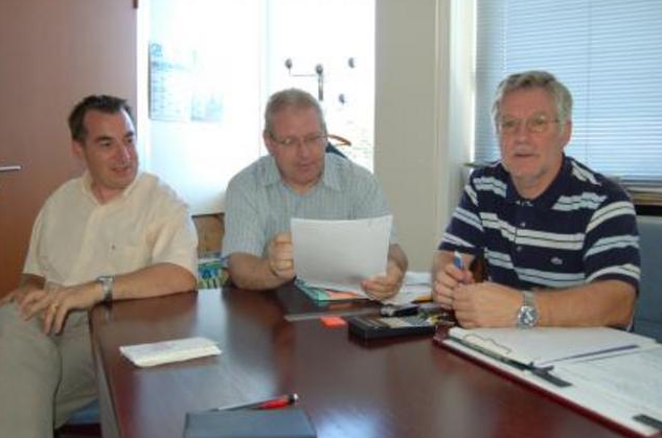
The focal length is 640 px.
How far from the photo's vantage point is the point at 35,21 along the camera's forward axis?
3150 mm

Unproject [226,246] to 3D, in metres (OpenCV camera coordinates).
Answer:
(-0.32, 0.08, 1.93)

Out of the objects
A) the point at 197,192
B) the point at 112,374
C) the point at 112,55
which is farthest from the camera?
the point at 197,192

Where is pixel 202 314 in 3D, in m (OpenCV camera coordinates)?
(-0.29, 0.21, 1.43)

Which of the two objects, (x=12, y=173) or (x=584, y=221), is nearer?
(x=584, y=221)

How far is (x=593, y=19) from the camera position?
3.02m

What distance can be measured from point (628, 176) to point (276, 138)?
1816mm

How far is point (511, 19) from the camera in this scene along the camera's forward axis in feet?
10.7

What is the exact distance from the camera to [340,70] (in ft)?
14.3

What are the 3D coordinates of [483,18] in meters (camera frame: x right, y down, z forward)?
(0.80, -1.05, 3.35)

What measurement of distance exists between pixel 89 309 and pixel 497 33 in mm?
2584

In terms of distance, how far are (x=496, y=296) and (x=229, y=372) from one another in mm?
534

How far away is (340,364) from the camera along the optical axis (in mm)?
1078

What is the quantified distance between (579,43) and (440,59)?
66 cm

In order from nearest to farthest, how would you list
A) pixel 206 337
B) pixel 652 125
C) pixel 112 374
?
pixel 112 374 < pixel 206 337 < pixel 652 125

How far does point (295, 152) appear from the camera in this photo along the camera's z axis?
202 centimetres

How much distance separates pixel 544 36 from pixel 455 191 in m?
0.88

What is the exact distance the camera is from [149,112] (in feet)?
13.0

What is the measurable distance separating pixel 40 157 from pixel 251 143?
75.5 inches

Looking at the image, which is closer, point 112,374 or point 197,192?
point 112,374

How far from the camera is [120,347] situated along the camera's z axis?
3.77ft

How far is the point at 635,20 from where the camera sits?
9.58ft

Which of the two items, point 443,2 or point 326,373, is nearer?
point 326,373
